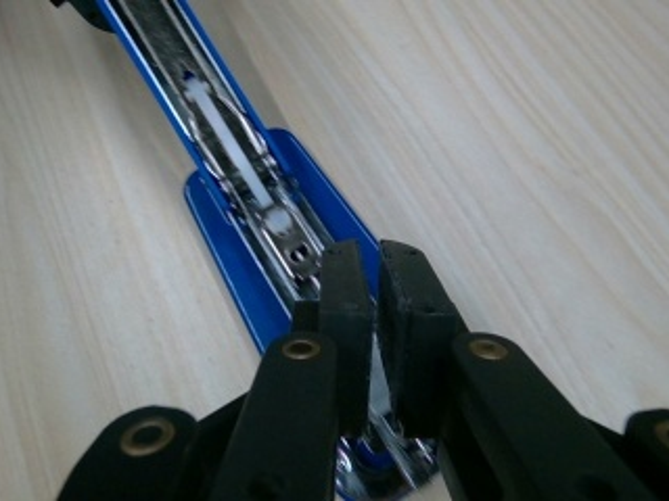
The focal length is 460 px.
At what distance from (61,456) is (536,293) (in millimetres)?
175

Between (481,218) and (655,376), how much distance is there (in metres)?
0.08

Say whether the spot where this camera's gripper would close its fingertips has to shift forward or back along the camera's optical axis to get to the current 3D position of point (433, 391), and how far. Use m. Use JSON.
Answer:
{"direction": "back", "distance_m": 0.033}

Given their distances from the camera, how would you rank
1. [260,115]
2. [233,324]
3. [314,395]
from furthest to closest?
[260,115] > [233,324] > [314,395]

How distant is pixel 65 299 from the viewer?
16.8 cm

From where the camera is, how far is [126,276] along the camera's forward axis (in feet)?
0.56

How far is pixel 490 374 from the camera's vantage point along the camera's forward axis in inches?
2.61

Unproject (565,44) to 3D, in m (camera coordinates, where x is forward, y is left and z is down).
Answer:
(0.194, -0.099, -0.088)

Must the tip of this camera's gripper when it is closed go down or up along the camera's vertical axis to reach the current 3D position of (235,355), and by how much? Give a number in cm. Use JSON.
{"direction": "down", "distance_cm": 2.9}

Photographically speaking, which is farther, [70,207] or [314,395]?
[70,207]

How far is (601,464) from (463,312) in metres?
0.11

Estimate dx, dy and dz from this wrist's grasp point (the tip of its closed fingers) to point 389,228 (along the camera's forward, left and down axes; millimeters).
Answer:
(60, -13, -17)

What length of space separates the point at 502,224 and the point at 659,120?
8.0 cm

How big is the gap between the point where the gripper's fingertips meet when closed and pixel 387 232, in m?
0.06

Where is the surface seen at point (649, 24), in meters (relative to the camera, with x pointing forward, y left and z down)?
(0.196, -0.135, -0.098)

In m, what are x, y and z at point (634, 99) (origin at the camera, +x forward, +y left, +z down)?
(0.185, -0.122, -0.062)

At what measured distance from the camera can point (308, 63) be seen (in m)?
0.20

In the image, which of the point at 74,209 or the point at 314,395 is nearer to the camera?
the point at 314,395

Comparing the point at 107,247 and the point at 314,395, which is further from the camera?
the point at 107,247

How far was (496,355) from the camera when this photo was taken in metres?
0.07

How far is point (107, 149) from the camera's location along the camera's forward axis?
18.6 cm

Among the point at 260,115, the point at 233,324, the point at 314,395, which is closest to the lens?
the point at 314,395

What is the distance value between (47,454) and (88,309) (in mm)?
50

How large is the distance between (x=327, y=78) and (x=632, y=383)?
0.16 meters

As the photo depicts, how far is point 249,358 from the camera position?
160 millimetres

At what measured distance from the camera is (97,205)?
0.587 feet

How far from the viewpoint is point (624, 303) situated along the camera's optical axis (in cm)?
16.2
